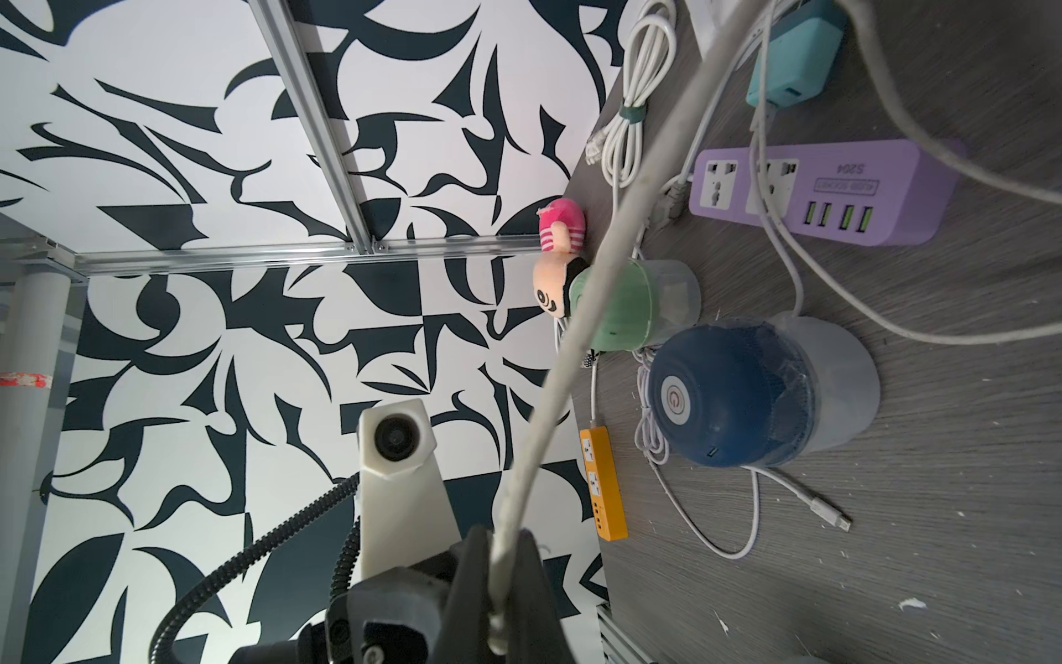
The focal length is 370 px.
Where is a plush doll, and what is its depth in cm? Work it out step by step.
Pixel: (562, 222)
Edges: (540, 256), (584, 259)
Span in pixels = √((584 − 540)² + (259 − 256)²) = 44 px
True span ≈ 6.9 cm
Distance from the camera = focal length × true span / span in pixels = 370 × 6.9 / 44 = 58.0 cm
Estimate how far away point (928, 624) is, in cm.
21.7
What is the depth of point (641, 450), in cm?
52.2
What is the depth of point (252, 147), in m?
0.56
